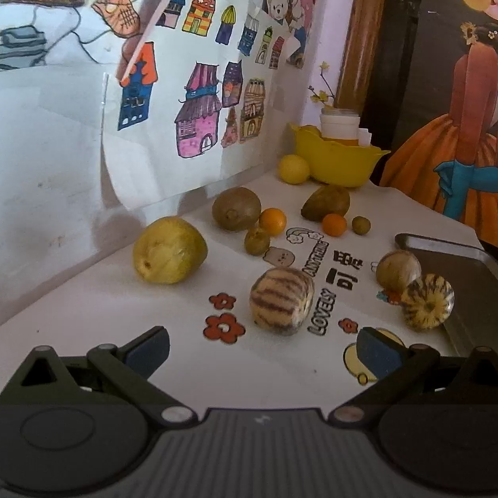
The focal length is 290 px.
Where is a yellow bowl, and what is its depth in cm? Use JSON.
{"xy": [336, 163], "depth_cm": 53.5}
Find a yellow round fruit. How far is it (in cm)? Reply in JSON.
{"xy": [171, 249], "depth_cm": 21.5}
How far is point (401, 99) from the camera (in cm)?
73.8
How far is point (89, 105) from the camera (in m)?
0.18
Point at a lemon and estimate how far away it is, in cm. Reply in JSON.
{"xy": [294, 170], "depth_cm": 53.0}
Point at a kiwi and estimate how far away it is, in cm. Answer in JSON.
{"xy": [237, 205], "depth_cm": 32.5}
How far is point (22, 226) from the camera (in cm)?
16.1
